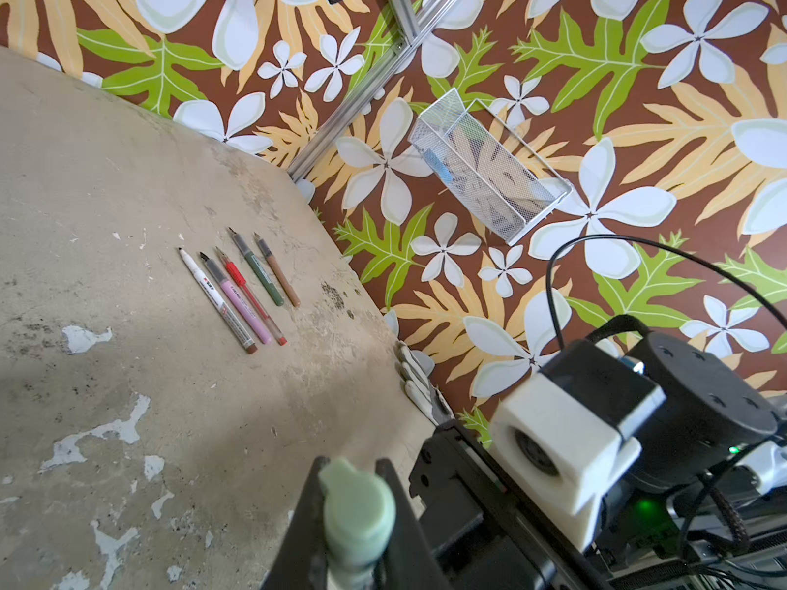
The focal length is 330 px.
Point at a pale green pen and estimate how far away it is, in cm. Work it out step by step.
Location: (250, 256)
Edges: (229, 227), (282, 304)
Apparent size = √((282 - 229)² + (304 - 227)²) = 93 px
True size ≈ 12.3 cm
Distance from the camera = focal length × true size / apparent size = 330 × 12.3 / 93 = 43.6 cm
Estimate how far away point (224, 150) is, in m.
0.59
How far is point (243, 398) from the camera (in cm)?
30.7
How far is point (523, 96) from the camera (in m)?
0.64
